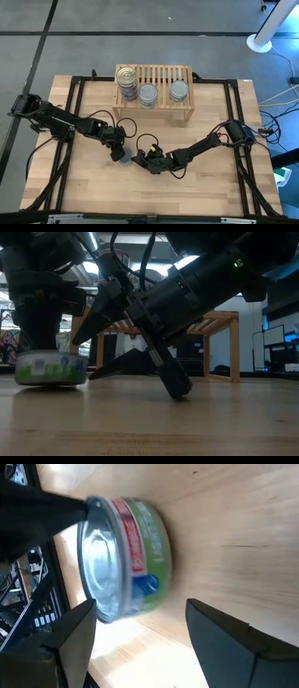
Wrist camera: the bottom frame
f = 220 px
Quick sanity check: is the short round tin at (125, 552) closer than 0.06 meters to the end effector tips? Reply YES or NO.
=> YES
